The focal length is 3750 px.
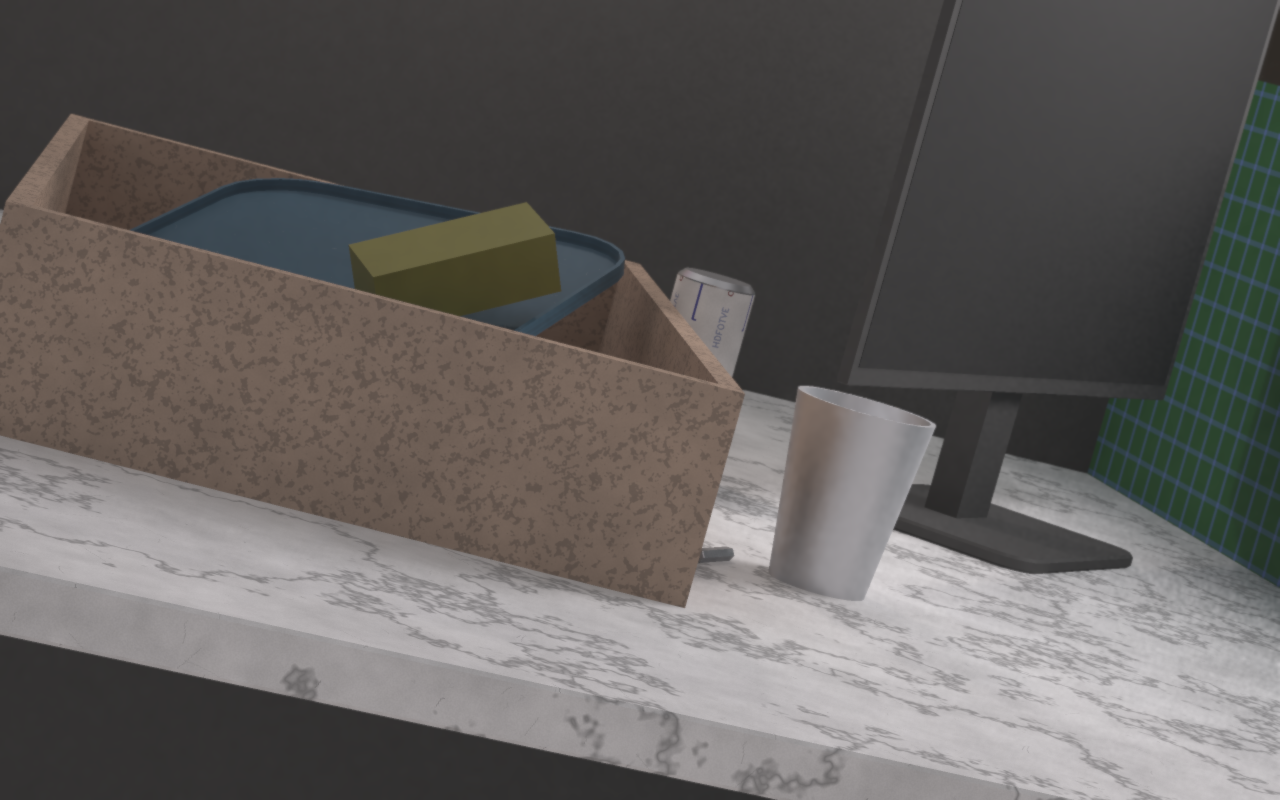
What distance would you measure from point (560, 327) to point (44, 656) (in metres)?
0.65

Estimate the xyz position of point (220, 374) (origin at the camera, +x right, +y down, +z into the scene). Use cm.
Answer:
(-22.0, -1.3, 196.6)

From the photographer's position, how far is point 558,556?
1997 mm

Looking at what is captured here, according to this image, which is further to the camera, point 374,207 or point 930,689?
point 374,207

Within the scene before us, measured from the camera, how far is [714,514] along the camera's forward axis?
2.37 m

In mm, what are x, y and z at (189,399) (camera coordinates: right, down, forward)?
(-236, 0, 1966)

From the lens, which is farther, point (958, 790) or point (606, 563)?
point (606, 563)

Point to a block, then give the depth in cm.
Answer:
[462, 262], 219.5 cm

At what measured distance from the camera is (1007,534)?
2.58 m

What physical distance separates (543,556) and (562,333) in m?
0.59

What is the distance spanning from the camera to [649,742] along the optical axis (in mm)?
1729

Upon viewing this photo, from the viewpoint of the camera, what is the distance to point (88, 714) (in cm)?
301.1

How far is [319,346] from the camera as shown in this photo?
1.97 metres

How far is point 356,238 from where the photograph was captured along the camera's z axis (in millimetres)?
2377

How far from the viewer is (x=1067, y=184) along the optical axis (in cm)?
255.2

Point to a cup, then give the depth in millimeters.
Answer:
[843,490], 2158 millimeters

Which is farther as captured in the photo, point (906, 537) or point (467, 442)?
point (906, 537)

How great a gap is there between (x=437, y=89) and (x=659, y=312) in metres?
0.71

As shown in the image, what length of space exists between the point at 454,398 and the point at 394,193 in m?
1.03
